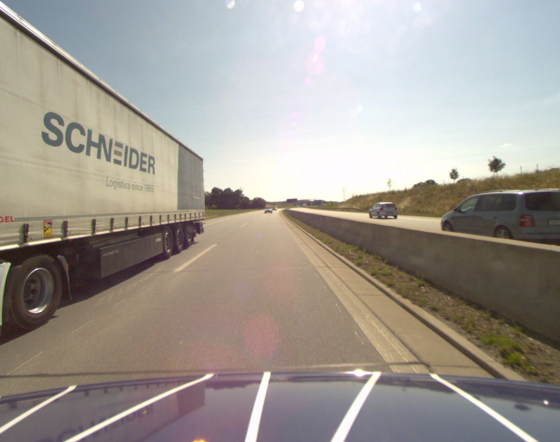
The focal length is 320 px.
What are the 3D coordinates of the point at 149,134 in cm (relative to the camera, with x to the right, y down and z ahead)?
(-351, -229, 839)

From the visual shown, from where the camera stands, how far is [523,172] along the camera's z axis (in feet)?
100

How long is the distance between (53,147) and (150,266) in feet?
18.3

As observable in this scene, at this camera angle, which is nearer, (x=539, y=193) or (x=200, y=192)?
(x=200, y=192)

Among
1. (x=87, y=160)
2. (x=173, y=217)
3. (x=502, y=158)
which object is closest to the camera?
(x=87, y=160)

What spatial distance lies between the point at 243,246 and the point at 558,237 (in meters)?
9.75

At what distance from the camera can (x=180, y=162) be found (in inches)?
445

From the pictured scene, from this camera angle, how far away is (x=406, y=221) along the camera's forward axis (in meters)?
24.7

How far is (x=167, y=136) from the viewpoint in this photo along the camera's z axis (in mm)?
9828

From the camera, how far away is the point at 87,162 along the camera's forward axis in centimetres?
546

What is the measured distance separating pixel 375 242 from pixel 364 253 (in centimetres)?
70

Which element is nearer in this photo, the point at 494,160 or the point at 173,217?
the point at 173,217

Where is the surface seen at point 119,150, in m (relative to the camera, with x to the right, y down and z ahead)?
(-3.45, -1.50, 6.72)

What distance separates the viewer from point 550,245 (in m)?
7.46

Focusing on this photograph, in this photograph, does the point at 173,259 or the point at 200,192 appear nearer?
the point at 173,259

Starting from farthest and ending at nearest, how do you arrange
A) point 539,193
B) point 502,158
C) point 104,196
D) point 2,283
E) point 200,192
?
point 502,158
point 539,193
point 200,192
point 104,196
point 2,283

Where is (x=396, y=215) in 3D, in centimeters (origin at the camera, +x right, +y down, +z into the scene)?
(898, -46, 2590)

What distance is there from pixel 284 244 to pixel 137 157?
25.1ft

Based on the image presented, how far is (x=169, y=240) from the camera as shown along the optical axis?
10.2m

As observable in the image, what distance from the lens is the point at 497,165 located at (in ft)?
136

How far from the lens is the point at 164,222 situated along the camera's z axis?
9366 mm

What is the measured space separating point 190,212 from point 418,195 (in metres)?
42.5

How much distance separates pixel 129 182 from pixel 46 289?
125 inches
